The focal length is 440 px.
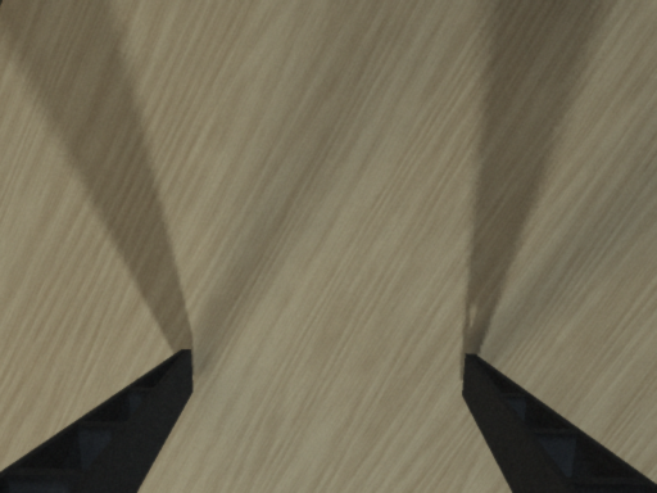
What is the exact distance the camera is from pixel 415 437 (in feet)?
0.510

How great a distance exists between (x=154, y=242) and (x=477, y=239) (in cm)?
10.4

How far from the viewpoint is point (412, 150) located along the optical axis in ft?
0.444

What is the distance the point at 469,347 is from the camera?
14.8 cm

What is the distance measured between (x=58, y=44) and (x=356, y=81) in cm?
8.9

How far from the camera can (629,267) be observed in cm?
14.2

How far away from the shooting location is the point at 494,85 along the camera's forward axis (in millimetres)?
131

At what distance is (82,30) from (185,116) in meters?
0.037

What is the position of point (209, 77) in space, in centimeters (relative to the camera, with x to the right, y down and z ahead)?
(-3.5, -5.0, 13.1)

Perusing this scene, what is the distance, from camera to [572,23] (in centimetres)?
12.8

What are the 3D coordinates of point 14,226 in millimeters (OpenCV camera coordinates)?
(-101, -6, 141)

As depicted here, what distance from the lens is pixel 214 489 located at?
16.1 centimetres

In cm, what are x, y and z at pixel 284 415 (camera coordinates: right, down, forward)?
(-1.6, 5.9, 15.4)

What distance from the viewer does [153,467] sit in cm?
15.9

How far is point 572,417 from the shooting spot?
15.3cm
